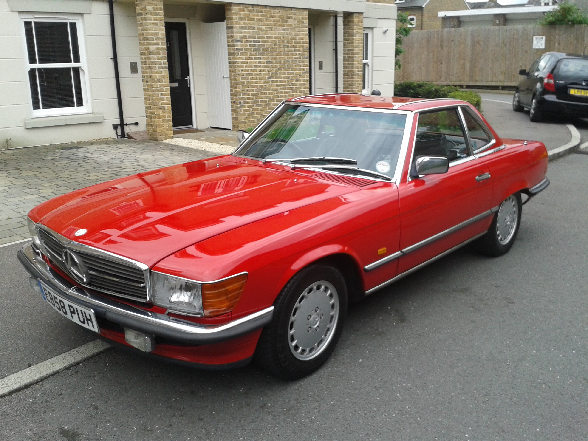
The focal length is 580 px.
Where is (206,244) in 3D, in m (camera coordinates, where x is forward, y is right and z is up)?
(2.97, -0.45, -0.13)

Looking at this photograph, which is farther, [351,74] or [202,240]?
[351,74]

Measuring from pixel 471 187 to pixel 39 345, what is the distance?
3389mm

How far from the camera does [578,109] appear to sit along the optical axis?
13.9 meters

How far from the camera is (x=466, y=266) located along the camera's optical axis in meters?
5.25

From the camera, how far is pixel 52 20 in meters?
10.4

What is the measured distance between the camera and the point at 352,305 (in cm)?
444

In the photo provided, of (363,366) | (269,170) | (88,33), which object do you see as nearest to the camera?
(363,366)

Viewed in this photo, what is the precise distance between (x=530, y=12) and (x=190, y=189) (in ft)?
119

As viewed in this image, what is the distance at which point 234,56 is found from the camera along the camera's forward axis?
1205 centimetres

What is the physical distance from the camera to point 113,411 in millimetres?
3102

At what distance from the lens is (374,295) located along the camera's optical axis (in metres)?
4.62

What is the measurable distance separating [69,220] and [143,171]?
517cm

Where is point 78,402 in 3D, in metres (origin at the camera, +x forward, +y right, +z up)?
(3.18, -1.18, -1.00)

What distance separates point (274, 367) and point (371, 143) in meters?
1.83

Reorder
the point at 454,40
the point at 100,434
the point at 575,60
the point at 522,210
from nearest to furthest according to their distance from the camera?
the point at 100,434
the point at 522,210
the point at 575,60
the point at 454,40

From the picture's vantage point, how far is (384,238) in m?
3.81

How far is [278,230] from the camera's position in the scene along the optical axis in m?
3.16

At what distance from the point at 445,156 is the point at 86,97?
27.3 feet

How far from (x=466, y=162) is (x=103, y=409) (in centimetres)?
329

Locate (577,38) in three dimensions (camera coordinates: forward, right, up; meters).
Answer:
(23.50, 11.45, 7.34)

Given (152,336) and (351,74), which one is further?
(351,74)
